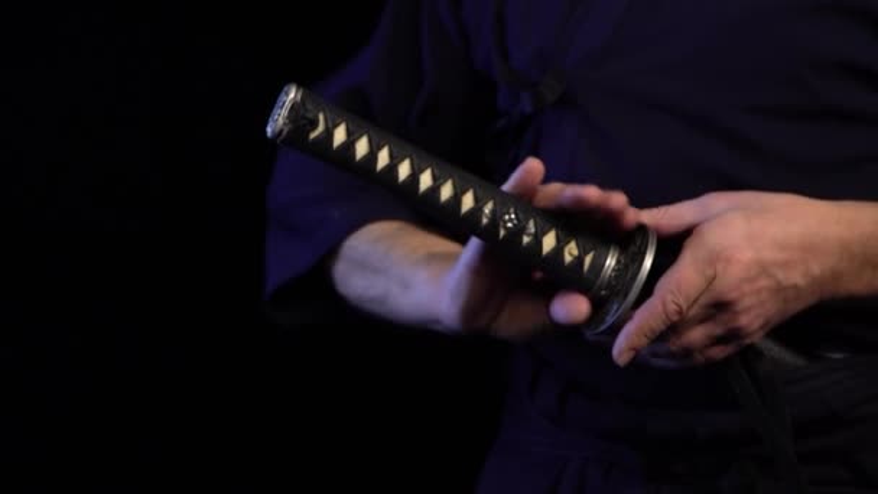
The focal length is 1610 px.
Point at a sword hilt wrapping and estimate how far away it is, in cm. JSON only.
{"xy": [468, 202], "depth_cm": 102.3}
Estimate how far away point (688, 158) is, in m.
1.197
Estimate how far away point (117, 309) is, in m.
1.372
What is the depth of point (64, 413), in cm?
136.3
